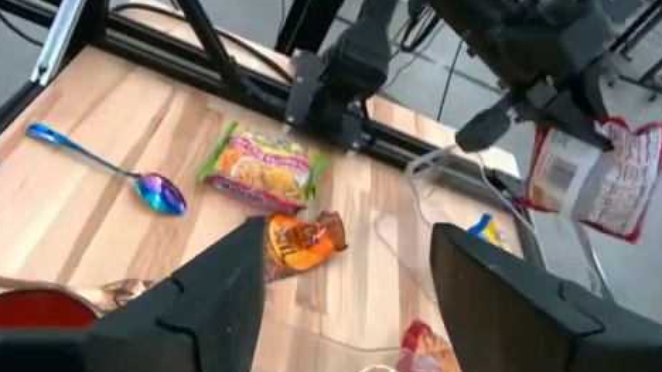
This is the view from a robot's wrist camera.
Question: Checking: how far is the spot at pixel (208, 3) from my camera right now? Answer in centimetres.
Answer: 243 centimetres

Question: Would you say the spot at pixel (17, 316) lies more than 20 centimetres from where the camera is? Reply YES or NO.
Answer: YES

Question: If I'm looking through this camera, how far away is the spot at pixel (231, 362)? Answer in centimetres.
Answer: 8 centimetres

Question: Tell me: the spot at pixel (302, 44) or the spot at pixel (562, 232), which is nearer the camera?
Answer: The spot at pixel (302, 44)

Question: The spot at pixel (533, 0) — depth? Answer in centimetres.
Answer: 36 centimetres

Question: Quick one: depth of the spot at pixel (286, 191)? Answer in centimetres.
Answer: 56 centimetres

